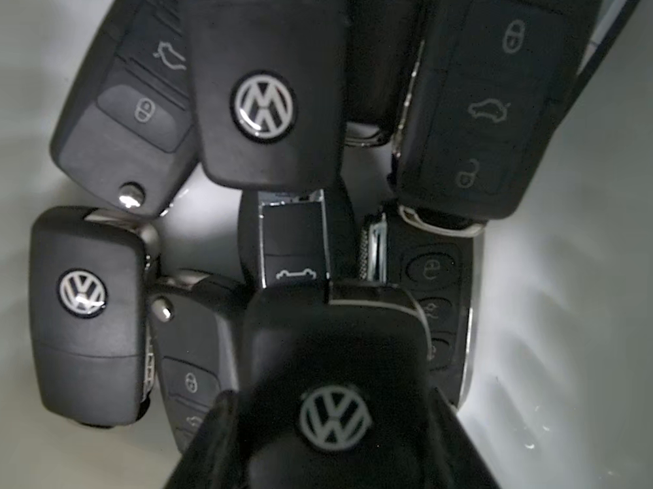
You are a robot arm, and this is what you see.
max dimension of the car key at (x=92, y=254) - 63 millimetres
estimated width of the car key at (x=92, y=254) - 33 millimetres
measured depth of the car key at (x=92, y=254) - 123 millimetres
